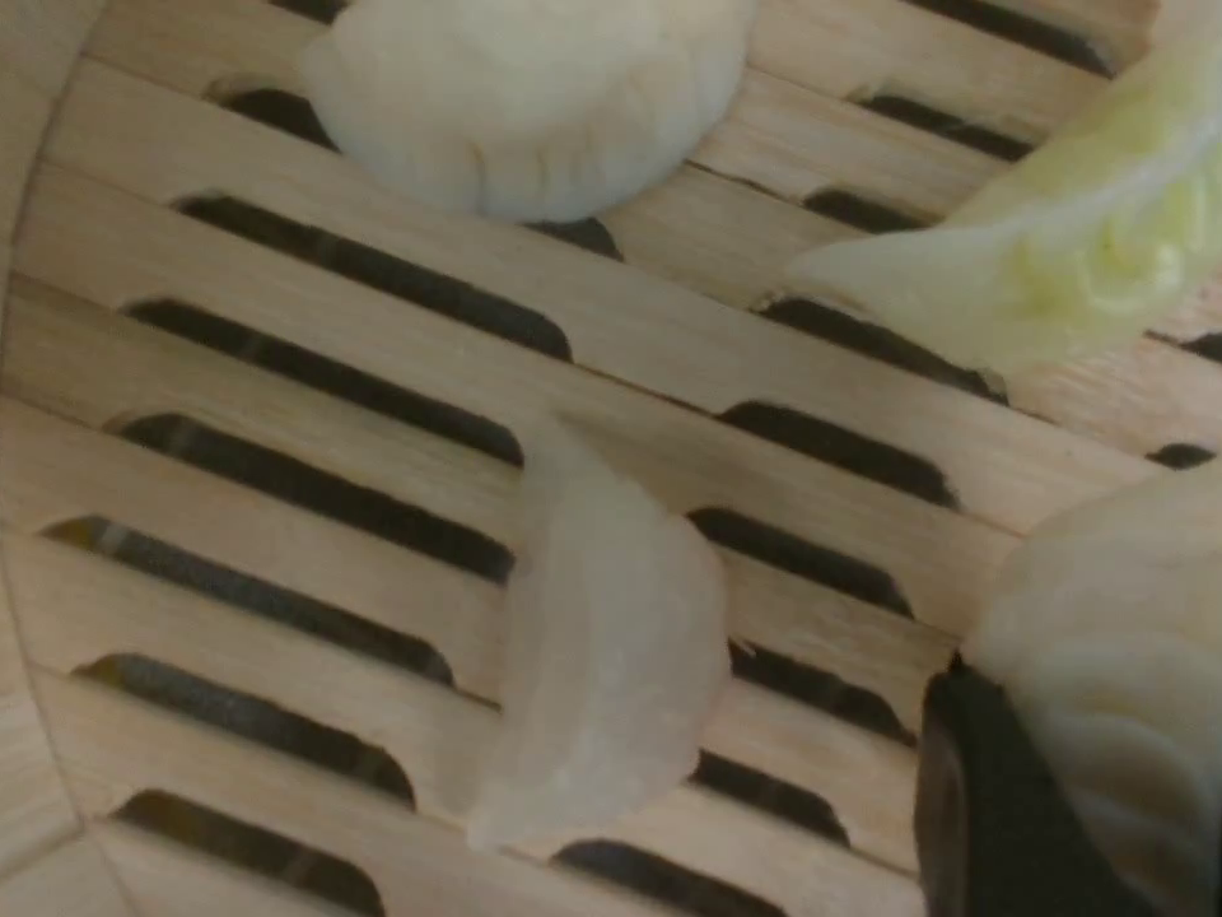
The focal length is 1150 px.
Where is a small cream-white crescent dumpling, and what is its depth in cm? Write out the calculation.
Location: (518, 106)
Edges: (316, 110), (726, 110)
Span in the image = 726 - 316 = 410 px
Physical span ~ 4.8 cm
Distance = focal length * physical span / span in the image = 1150 * 4.8 / 410 = 13.5 cm
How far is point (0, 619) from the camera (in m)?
0.13
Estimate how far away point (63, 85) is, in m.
0.14
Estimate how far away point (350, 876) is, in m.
0.14
